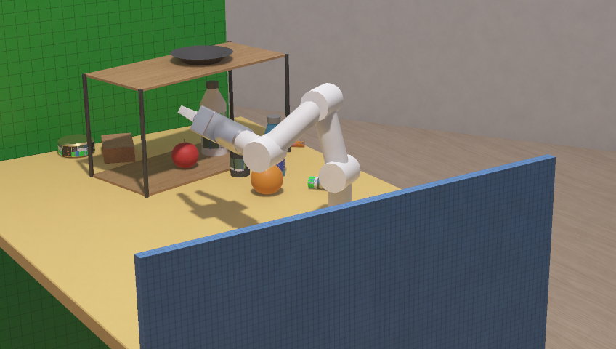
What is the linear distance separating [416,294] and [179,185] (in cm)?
73.2

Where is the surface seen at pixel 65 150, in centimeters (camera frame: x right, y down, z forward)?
(-56.5, -5.5, 279.6)

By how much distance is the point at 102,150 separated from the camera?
2.81 m

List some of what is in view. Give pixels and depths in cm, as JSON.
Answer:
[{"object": "can", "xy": [74, 146], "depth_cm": 278.8}]

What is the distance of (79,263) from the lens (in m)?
2.21

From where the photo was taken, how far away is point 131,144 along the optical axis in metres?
2.78

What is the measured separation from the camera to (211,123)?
2.30 meters

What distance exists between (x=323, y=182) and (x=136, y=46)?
90.1 centimetres

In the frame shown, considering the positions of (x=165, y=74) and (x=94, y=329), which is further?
(x=165, y=74)

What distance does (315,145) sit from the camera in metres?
5.42

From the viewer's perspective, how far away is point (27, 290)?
300.9 cm

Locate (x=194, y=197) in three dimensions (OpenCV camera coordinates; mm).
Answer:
(-240, 48, 2538)

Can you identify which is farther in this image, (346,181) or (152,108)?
(152,108)

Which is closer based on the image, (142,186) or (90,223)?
(90,223)

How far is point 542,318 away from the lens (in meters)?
2.27

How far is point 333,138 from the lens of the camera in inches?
89.43

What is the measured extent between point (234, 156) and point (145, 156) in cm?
22.2

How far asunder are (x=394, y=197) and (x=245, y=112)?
3997mm
